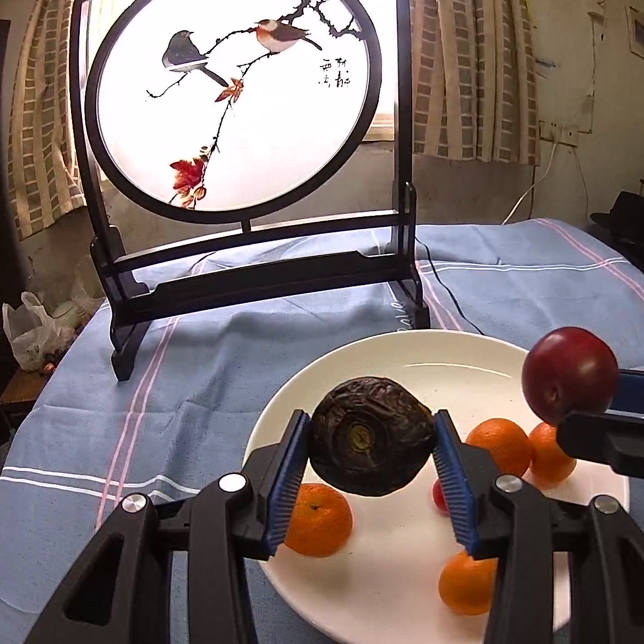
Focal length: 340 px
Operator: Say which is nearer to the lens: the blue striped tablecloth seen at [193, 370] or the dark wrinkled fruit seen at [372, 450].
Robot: dark wrinkled fruit
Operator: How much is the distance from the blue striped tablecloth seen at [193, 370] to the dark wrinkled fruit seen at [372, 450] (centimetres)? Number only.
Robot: 26.0
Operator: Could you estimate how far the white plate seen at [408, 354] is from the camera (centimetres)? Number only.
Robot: 28.8
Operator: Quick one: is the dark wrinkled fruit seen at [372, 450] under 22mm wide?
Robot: nope
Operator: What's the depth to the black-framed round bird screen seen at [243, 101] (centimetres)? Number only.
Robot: 24.5
